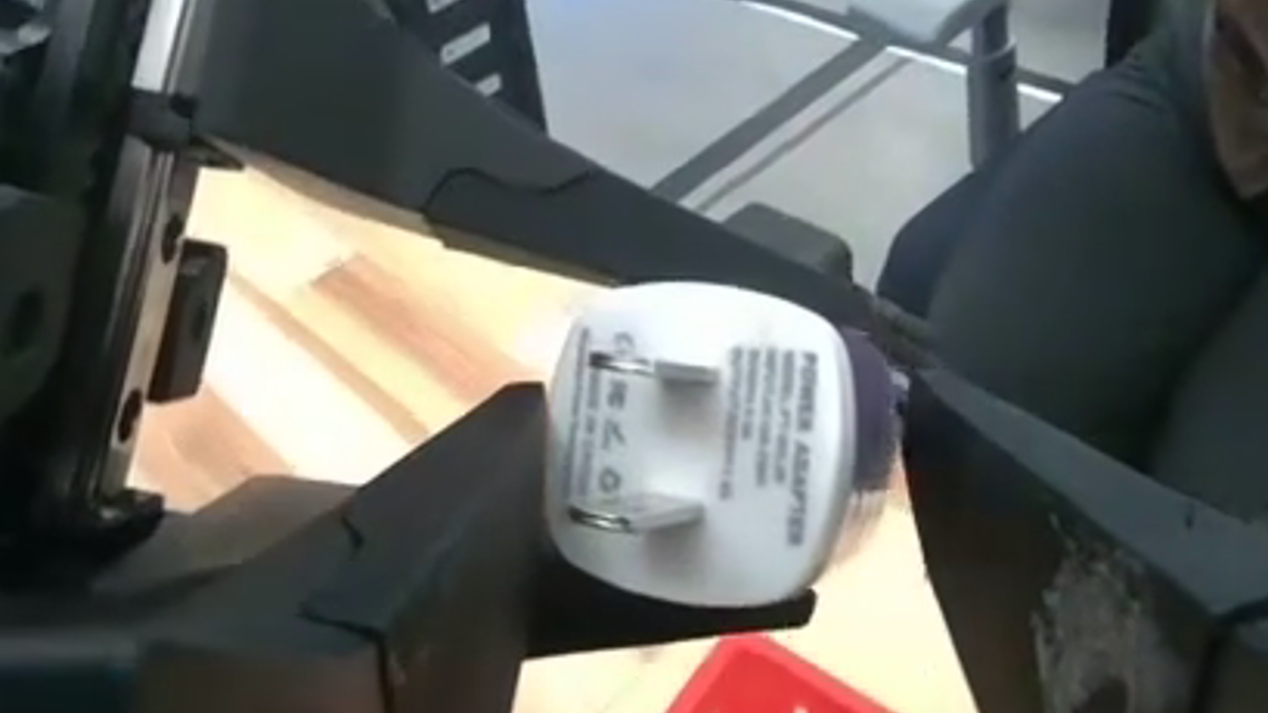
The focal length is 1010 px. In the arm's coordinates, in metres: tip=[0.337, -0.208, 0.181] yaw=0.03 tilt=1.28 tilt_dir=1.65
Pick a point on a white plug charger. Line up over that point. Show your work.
White plug charger: at (714, 444)
Going straight down, the gripper lands at: (738, 414)
Error right in the image ~ -0.002 m
Error up in the image ~ -0.014 m
Image right, in the arm's axes = (cos(yaw), sin(yaw)) = (cos(0.03), sin(0.03)) = (1.000, 0.030)
Image up, in the arm's axes = (-sin(yaw), cos(yaw)) = (-0.030, 1.000)
Move = error right * image right + error up * image up = -0.002 * (1.000, 0.030) + (-0.014) * (-0.030, 1.000) = (-0.002, -0.014) m
Target = tip + move = (0.337, -0.208) + (-0.002, -0.014) = (0.335, -0.222) m
Distance to move = sqrt((-0.002)**2 + (-0.014)**2) = 0.014 m
Lined up already (within 0.02 m)? 0.014 < 0.02, so yes
